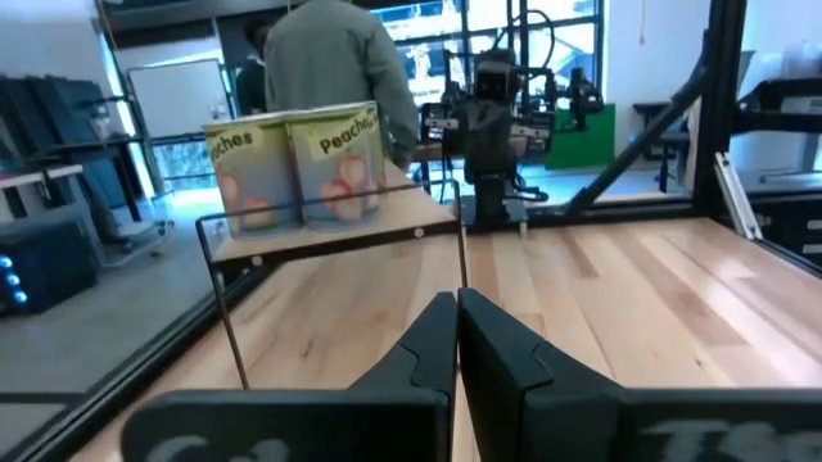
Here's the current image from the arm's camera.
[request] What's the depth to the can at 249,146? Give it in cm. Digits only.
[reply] 33
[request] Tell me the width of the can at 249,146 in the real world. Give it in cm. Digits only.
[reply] 6
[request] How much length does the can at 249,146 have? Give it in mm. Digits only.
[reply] 96
